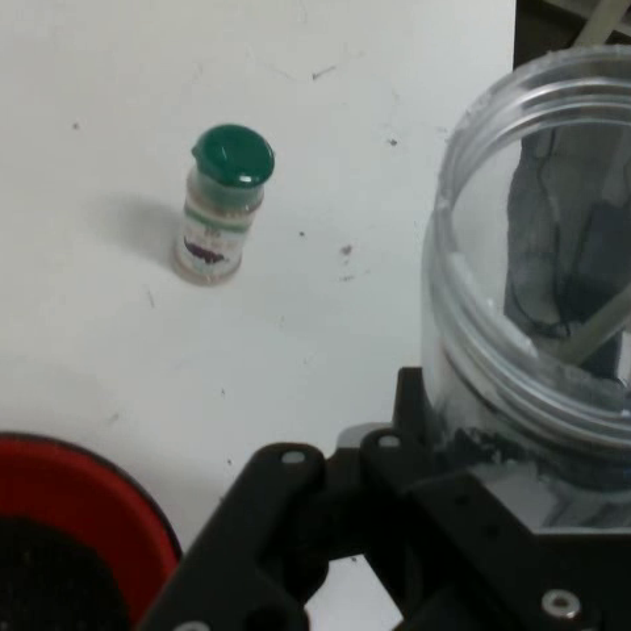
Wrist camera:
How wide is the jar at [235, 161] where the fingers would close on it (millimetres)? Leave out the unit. 34
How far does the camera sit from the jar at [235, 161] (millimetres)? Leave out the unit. 378
